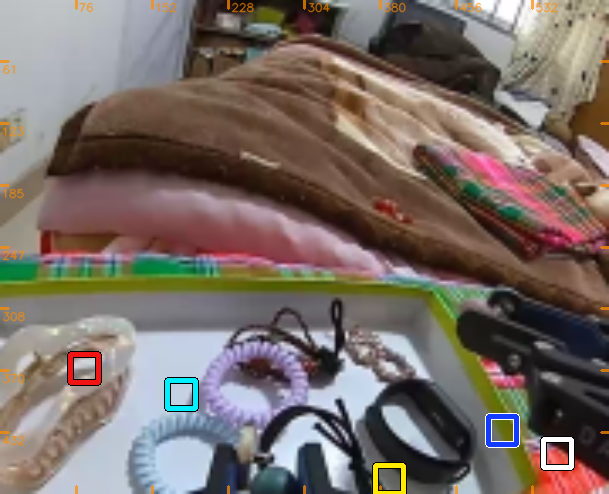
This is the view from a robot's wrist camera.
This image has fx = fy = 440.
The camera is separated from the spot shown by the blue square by 8.4 in.
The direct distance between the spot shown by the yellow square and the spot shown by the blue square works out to 2.9 in.
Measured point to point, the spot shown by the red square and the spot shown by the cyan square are 2.0 in apart.
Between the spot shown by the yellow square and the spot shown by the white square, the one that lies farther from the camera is the spot shown by the white square.
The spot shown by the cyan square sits 8.1 in from the camera.
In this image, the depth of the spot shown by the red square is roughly 7.4 in.
